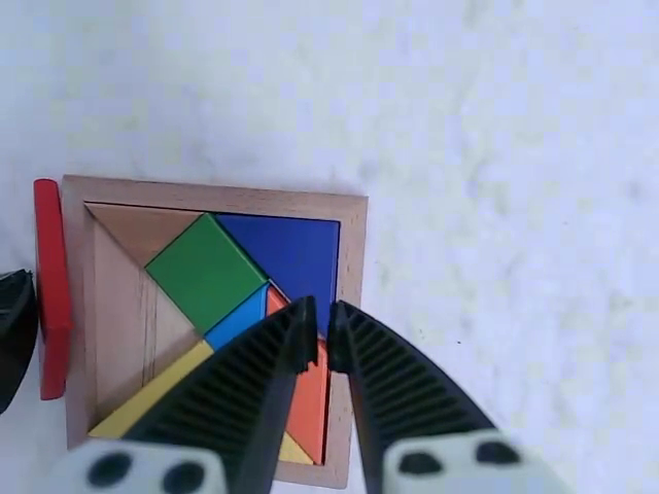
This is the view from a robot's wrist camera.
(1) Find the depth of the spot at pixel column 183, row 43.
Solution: The distance between the lens and the spot at pixel column 183, row 43 is 18.4cm.
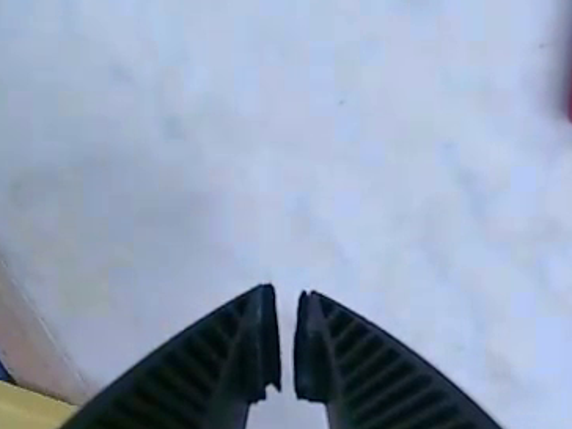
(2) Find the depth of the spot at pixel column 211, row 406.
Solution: The distance between the lens and the spot at pixel column 211, row 406 is 10.1cm.
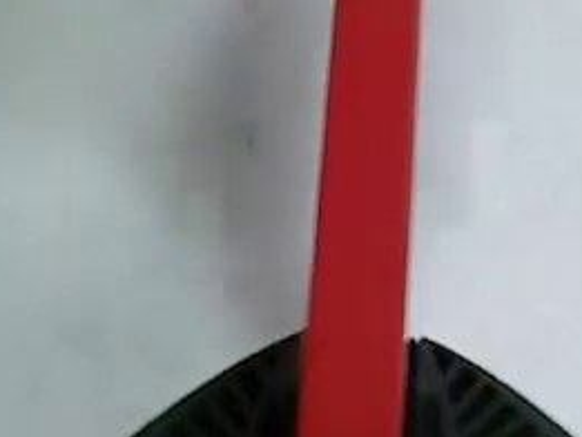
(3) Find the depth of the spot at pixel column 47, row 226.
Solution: The distance between the lens and the spot at pixel column 47, row 226 is 16.3cm.
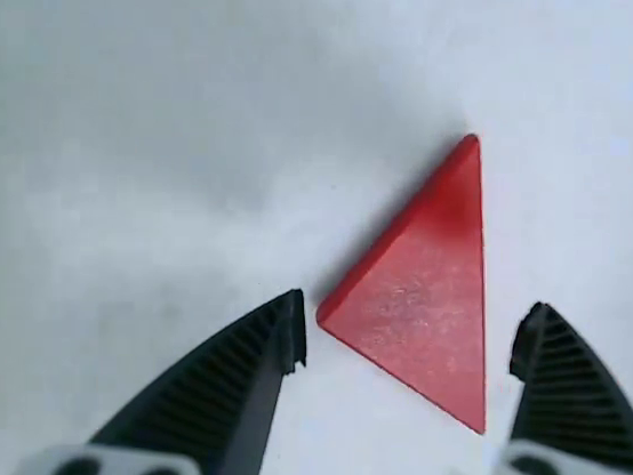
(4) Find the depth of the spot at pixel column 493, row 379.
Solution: The distance between the lens and the spot at pixel column 493, row 379 is 20.7cm.
